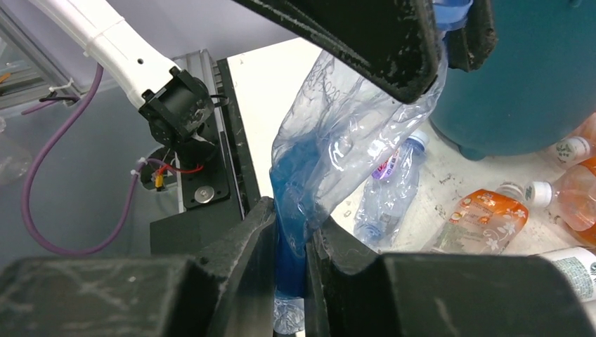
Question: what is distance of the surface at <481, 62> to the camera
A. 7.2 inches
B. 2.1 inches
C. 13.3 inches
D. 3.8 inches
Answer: D

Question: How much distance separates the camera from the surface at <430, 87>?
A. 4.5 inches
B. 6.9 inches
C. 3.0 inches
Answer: C

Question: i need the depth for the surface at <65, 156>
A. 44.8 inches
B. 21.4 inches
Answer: B

